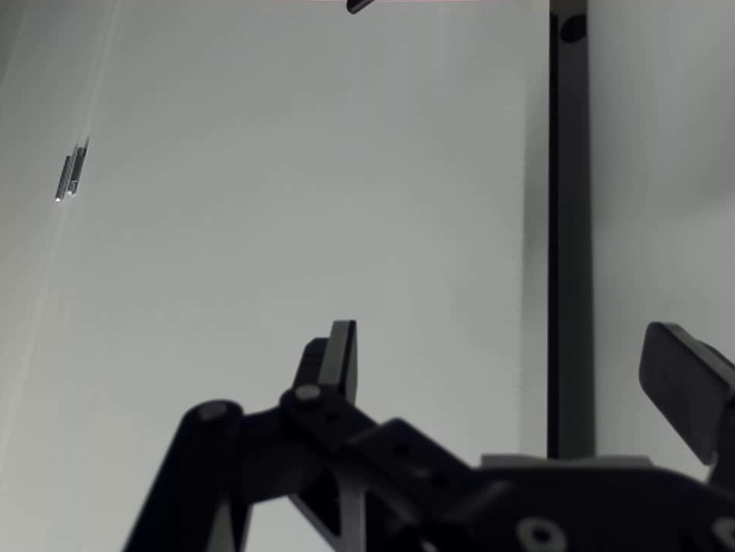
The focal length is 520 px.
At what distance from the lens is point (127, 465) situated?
0.406 m

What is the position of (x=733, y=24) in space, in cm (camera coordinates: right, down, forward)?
(13.9, -9.5, 19.2)

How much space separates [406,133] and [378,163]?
0.023 metres

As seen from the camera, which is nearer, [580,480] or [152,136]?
[580,480]

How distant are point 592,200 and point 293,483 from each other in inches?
6.57

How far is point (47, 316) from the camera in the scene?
0.622 meters

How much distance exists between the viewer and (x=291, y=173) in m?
0.345

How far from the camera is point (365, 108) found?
305 mm

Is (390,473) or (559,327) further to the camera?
(559,327)

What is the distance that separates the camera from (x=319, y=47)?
13.96 inches

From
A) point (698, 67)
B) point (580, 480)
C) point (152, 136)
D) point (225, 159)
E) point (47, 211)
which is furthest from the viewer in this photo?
point (47, 211)

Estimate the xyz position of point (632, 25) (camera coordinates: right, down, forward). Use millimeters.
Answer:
(115, -109, 223)

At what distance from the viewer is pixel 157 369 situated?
1.355 ft

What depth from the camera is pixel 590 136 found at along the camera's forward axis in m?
0.224

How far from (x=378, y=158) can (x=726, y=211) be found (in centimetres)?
16.8

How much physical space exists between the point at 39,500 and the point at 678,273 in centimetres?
56.7

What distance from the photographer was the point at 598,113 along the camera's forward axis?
224 millimetres

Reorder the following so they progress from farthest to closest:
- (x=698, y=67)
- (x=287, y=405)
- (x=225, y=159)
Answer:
(x=225, y=159) > (x=698, y=67) > (x=287, y=405)

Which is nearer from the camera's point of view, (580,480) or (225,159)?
(580,480)

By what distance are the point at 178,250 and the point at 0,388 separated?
41.4 centimetres

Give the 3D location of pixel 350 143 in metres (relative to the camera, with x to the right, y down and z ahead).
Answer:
(-0.010, -0.078, 0.309)

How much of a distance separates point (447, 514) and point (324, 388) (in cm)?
5.1

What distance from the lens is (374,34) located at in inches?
12.31
